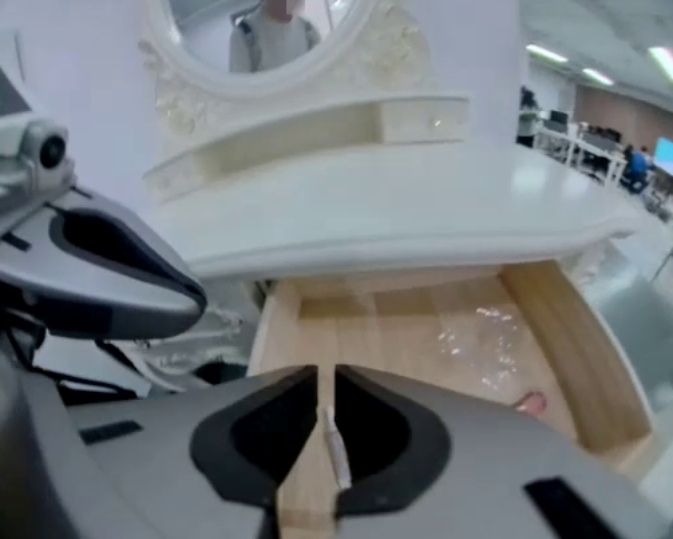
The bench near (x=407, y=205) nearer to the lens than pixel (x=237, y=181)?
[A] No [B] Yes
[B]
what depth is pixel (x=226, y=178) at
[A] 36.3 centimetres [B] 77.9 centimetres
[A]
What's the range from the camera to pixel (x=163, y=126)?
[A] 138.2 centimetres [B] 34.9 centimetres [C] 275.1 centimetres [D] 69.5 centimetres
[B]
So how far away from us is pixel (x=190, y=202) in this picture?
[A] 8.1 centimetres [B] 4.2 centimetres [C] 15.5 centimetres [D] 30.0 centimetres
[D]
